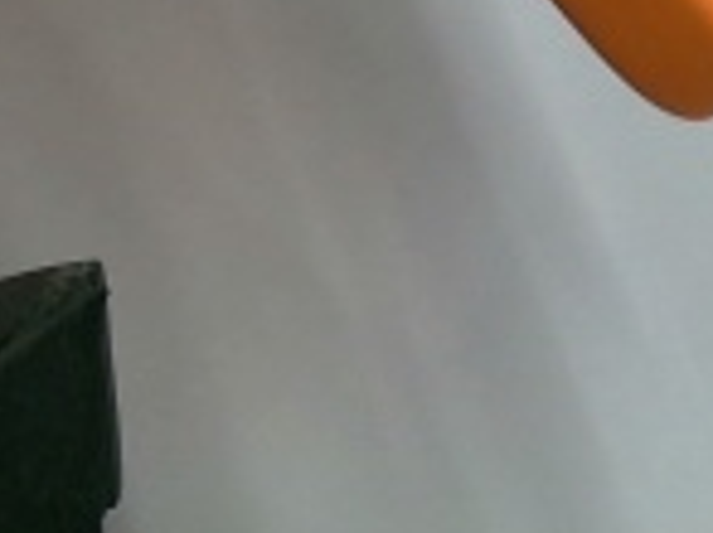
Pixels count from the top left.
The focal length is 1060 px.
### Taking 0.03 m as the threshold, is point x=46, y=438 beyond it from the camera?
Yes.

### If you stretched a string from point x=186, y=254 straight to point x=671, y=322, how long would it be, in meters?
I'd say 0.117 m.

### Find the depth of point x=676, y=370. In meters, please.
The depth is 0.224 m.

